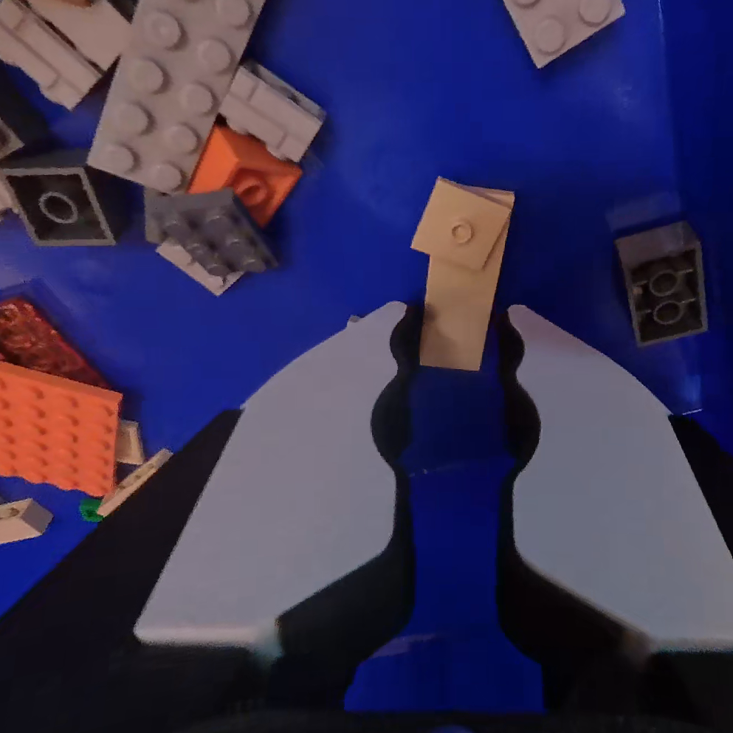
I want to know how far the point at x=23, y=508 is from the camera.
207 millimeters.
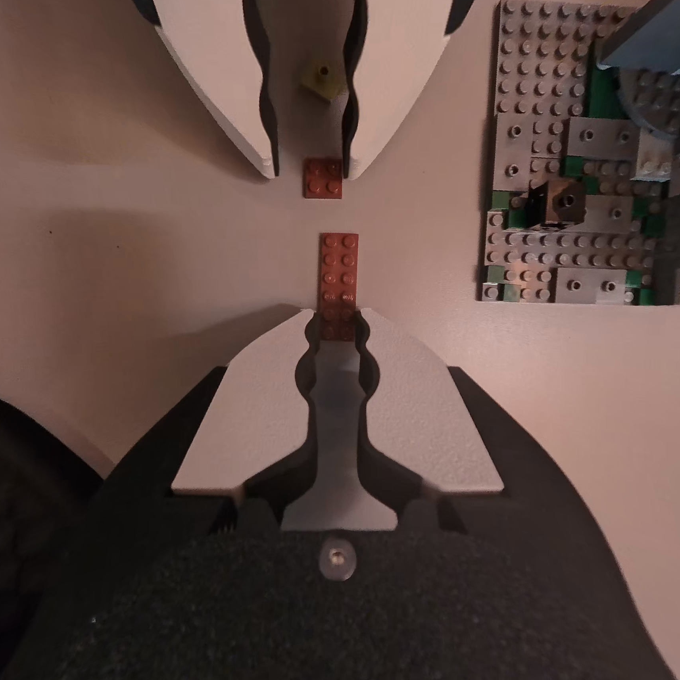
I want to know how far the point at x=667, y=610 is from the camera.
172 millimeters.
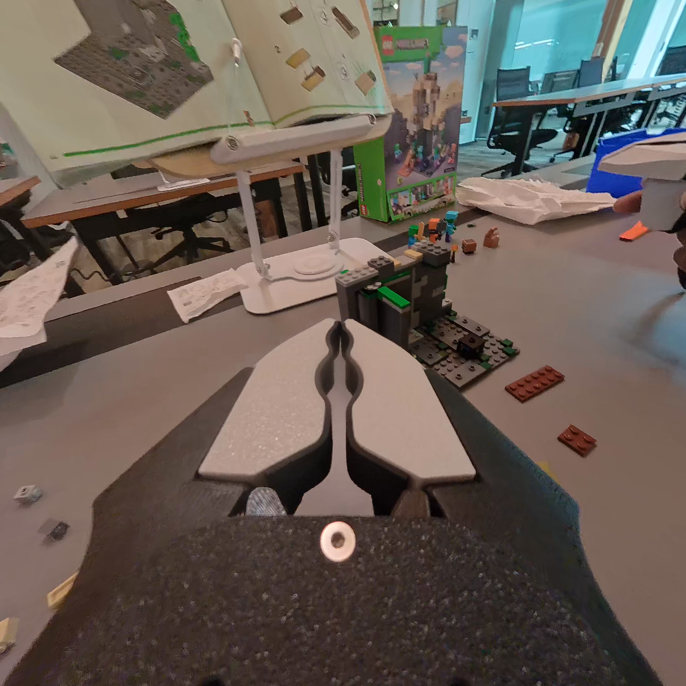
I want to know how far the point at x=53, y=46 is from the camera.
201 millimeters.
